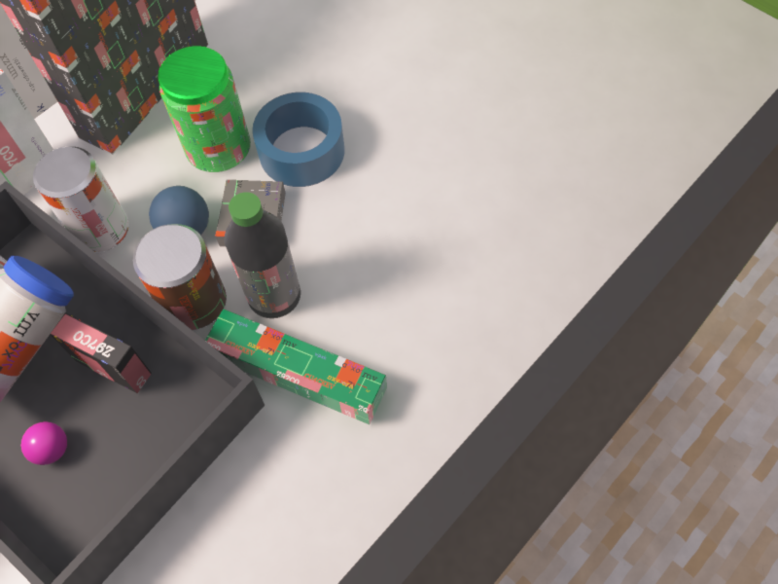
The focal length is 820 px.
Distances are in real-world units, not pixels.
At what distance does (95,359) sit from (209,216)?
23.5cm

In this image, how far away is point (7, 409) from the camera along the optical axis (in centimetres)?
86.7

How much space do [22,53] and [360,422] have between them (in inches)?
36.43

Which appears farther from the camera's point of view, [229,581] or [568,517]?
[568,517]

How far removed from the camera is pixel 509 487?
466 millimetres

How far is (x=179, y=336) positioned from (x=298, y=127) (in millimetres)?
326

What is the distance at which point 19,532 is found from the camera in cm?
80.8

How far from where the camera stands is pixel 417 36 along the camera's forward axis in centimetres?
109.9

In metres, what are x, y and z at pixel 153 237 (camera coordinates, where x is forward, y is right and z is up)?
(0.835, -0.240, 0.056)

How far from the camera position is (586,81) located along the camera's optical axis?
105.5 cm

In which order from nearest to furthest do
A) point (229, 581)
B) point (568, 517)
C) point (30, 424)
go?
point (229, 581) < point (30, 424) < point (568, 517)

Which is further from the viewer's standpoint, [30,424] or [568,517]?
[568,517]

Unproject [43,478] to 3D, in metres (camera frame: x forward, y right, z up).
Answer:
(0.832, -0.351, -0.189)

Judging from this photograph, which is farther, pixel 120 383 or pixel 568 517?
pixel 568 517

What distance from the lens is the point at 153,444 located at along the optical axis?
0.846m

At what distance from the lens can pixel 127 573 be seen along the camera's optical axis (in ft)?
2.592

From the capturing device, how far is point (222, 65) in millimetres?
901

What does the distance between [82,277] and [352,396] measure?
0.355 metres

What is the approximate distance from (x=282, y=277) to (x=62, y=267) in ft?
0.934

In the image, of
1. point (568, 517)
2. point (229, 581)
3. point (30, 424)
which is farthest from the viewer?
point (568, 517)

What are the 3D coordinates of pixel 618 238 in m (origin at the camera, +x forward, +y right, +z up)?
(0.947, 0.264, 0.061)

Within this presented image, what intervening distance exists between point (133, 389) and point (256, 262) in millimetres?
201

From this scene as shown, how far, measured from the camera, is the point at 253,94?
1060 millimetres
